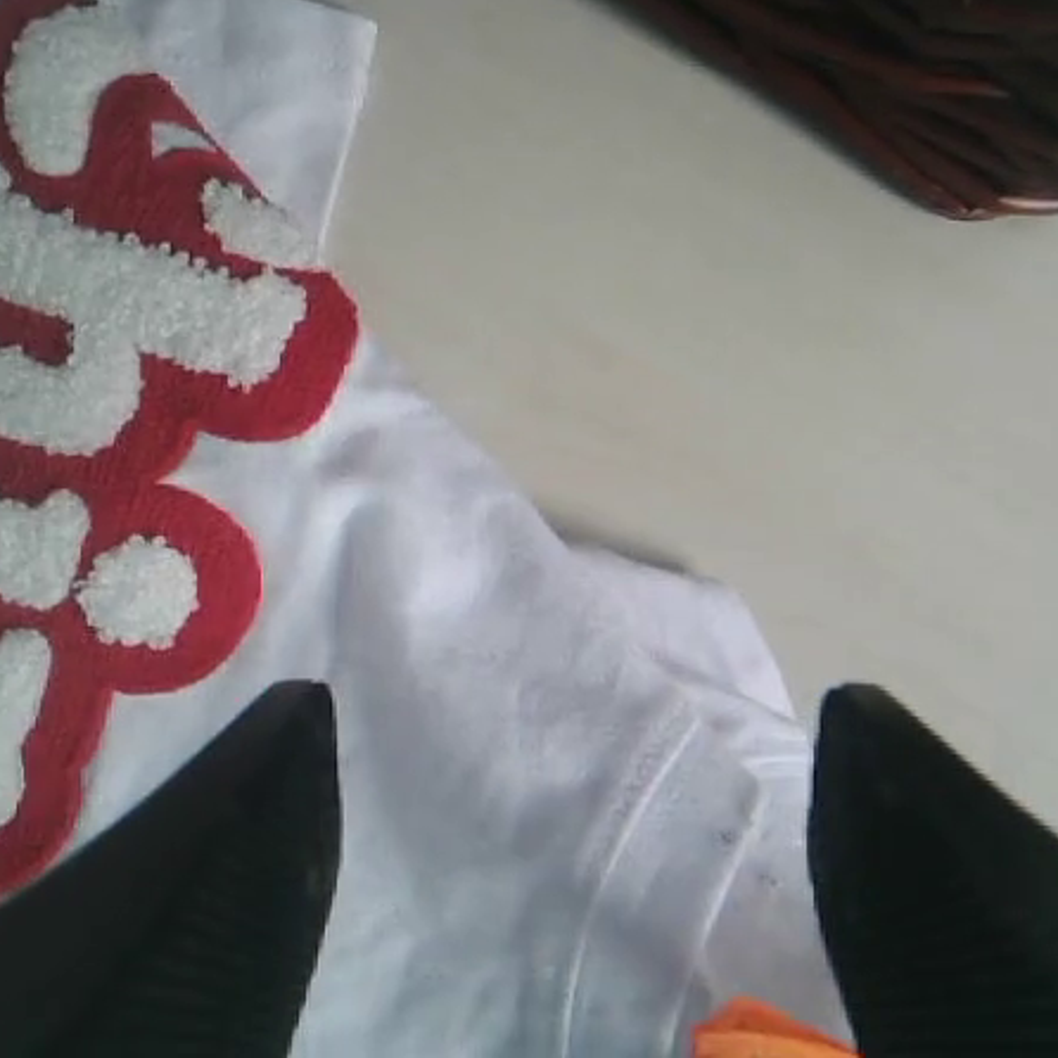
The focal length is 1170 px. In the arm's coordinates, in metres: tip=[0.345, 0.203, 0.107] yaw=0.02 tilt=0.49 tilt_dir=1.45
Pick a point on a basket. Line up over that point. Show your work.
Basket: at (999, 62)
Going straight down, the gripper lands at: (525, 686)
Offset right in the image: about 0.080 m
Offset up in the image: about 0.115 m
Image right, in the arm's axes = (cos(yaw), sin(yaw)) = (cos(0.02), sin(0.02)) = (1.000, 0.020)
Image up, in the arm's axes = (-sin(yaw), cos(yaw)) = (-0.020, 1.000)
Move = offset right * image right + offset up * image up = 0.080 * (1.000, 0.020) + 0.115 * (-0.020, 1.000) = (0.078, 0.117) m
Target = tip + move = (0.345, 0.203) + (0.078, 0.117) = (0.423, 0.320) m
Length of the move = sqrt(0.078^2 + 0.117^2) = 0.141 m
Lined up already (within 0.02 m)? 0.141 >= 0.02, so no
